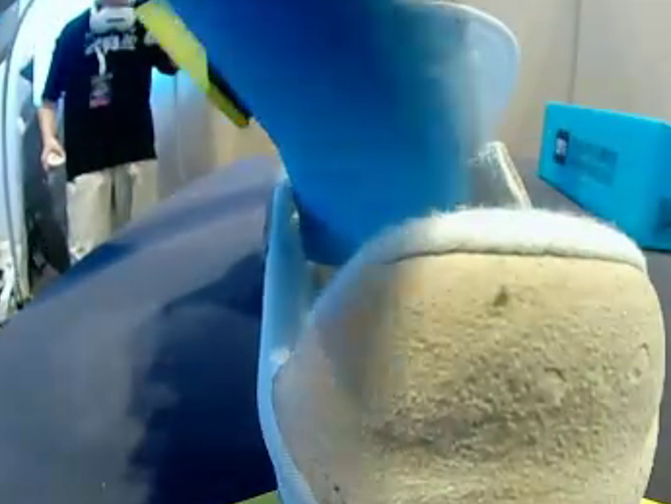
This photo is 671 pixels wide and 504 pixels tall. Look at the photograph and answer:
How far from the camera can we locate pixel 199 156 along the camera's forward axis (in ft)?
6.652

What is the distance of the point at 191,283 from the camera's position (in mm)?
332

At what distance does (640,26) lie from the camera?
1286 mm

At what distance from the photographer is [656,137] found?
307 mm

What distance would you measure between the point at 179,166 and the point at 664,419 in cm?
219.7

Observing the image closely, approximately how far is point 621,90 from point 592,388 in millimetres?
2005

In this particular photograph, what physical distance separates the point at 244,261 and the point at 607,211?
0.408 meters

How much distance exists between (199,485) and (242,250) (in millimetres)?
261

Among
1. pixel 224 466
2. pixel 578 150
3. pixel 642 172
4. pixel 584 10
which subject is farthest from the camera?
pixel 584 10

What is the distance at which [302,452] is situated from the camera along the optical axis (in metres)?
0.062

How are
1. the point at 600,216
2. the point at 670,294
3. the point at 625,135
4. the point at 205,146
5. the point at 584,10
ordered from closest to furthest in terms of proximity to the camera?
1. the point at 670,294
2. the point at 625,135
3. the point at 600,216
4. the point at 584,10
5. the point at 205,146

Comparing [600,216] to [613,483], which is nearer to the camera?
[613,483]

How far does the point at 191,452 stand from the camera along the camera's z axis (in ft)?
0.533

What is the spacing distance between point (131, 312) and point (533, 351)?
315mm

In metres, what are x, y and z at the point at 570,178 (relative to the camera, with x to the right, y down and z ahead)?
(0.331, -0.123, 0.522)

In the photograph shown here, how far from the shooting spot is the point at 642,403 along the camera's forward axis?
48 millimetres

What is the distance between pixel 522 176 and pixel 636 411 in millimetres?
691

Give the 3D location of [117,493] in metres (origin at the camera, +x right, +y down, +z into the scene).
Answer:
(-0.105, 0.094, 0.141)

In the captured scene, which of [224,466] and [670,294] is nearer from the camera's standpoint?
[224,466]

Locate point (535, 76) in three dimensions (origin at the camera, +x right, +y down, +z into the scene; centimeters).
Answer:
(80.1, -81.6, 153.9)

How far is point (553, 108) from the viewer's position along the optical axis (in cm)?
58.6

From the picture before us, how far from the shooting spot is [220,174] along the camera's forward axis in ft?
2.652

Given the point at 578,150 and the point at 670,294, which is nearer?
the point at 670,294
